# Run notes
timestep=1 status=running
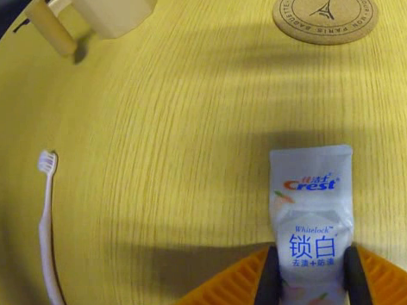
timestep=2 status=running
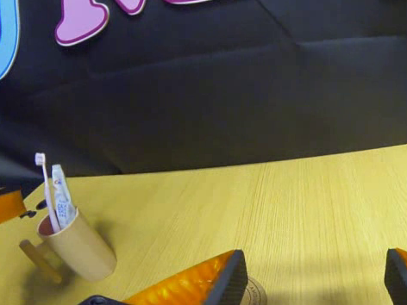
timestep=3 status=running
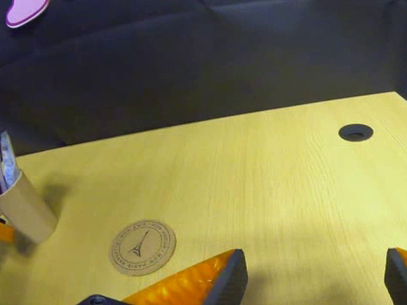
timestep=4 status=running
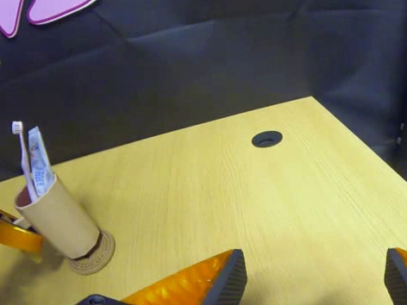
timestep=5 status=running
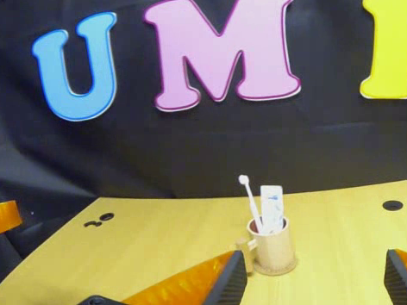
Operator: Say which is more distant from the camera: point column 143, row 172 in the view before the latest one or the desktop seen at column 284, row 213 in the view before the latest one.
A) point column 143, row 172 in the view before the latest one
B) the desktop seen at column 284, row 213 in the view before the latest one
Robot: A
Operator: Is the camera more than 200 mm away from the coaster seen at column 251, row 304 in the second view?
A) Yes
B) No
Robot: A
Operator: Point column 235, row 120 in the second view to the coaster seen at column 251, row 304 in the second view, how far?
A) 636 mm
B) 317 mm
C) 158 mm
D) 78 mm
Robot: B
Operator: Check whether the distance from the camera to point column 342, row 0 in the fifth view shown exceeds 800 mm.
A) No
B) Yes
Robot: A
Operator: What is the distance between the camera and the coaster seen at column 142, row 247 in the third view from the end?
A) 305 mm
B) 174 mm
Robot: A
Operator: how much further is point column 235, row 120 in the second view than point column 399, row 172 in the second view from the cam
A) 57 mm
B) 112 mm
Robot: B
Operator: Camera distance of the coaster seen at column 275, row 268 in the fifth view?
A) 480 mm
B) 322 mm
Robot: A
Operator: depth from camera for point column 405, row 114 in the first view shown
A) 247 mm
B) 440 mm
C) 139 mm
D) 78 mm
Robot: C
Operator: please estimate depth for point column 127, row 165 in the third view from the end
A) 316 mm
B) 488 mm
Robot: B
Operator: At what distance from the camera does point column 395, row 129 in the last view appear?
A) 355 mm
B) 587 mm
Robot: B
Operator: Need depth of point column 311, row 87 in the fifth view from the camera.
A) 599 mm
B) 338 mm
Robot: A
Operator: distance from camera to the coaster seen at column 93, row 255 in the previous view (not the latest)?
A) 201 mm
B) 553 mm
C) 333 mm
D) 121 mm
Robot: C
